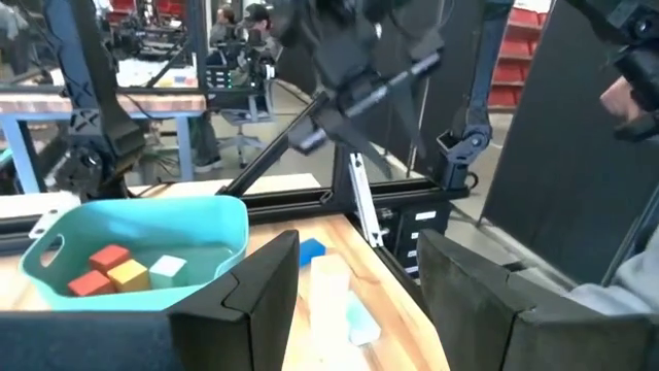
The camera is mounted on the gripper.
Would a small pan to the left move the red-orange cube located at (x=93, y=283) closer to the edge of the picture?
no
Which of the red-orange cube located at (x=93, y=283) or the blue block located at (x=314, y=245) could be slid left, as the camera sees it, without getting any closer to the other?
the red-orange cube
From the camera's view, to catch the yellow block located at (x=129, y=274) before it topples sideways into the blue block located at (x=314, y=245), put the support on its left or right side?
right
